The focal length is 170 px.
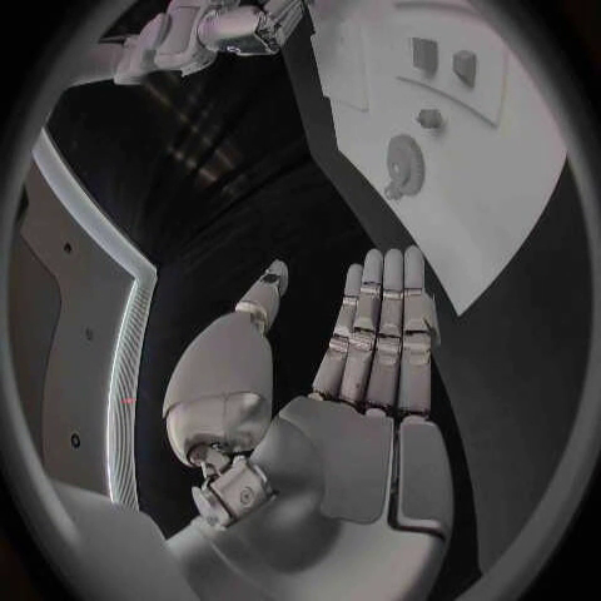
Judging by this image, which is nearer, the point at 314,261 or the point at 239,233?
the point at 314,261

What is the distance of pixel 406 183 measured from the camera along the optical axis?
160mm

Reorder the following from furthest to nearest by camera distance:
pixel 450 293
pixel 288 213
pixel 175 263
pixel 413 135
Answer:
1. pixel 175 263
2. pixel 288 213
3. pixel 450 293
4. pixel 413 135

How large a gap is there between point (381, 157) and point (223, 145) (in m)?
1.115

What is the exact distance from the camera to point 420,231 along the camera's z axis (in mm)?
192

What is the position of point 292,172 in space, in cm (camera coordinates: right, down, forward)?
(-8.1, -73.9, 108.7)

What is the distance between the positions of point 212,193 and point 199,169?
0.176 metres

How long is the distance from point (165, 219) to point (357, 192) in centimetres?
149.3

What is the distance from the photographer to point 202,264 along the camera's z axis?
1073mm

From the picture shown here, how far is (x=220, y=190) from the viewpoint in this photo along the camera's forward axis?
3.517 ft

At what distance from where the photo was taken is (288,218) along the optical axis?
3.127ft

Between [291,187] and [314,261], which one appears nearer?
[314,261]

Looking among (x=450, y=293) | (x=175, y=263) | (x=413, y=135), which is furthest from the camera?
(x=175, y=263)

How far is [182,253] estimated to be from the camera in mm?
1220

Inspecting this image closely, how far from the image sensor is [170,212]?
1054 mm

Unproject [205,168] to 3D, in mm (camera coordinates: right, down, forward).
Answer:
(-671, -735, 929)

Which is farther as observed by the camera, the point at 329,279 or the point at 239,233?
the point at 239,233

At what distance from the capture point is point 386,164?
7.78 inches

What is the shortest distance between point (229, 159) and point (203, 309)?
2.659 ft

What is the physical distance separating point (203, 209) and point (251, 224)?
0.484 m

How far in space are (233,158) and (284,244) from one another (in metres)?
0.639

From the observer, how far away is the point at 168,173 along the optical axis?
0.854 m

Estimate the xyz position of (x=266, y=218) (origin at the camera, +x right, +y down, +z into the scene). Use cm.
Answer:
(-23.5, -41.8, 101.1)
